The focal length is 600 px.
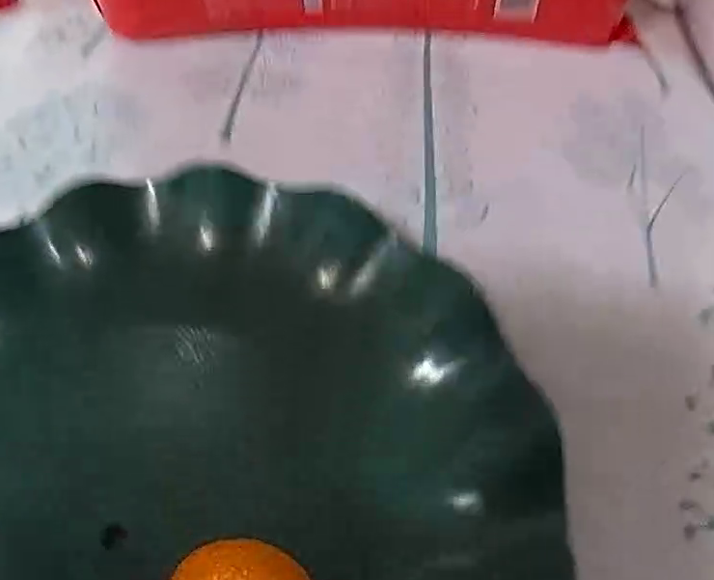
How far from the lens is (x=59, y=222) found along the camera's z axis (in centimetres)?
18.6

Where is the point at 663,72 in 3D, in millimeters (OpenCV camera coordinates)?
(176, -132, 289)

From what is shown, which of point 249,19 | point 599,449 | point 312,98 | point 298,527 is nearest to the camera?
point 298,527

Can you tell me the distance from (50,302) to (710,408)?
0.763ft

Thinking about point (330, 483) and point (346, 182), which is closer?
point (330, 483)

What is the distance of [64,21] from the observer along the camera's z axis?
31.5cm

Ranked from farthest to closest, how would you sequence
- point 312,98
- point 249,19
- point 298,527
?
point 249,19, point 312,98, point 298,527

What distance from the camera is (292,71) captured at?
26.8 cm

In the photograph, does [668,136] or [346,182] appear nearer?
[346,182]

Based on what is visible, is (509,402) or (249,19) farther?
(249,19)

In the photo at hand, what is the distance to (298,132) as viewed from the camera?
0.797 feet

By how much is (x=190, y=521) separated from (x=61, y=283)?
0.311 feet

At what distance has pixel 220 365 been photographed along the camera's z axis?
175 mm

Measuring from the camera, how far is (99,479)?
0.506 feet

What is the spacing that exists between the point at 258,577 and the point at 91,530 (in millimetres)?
77

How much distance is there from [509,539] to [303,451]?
62 mm

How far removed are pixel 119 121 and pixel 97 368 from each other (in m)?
0.133

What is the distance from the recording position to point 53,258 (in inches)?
7.27

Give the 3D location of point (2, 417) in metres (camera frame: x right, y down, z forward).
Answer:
(-0.116, 0.038, 0.165)

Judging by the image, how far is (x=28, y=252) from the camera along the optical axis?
183 mm

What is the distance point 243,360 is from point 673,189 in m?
0.201

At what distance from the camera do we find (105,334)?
0.181 m

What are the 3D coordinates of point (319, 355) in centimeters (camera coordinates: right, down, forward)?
(-1.1, 2.0, 17.5)
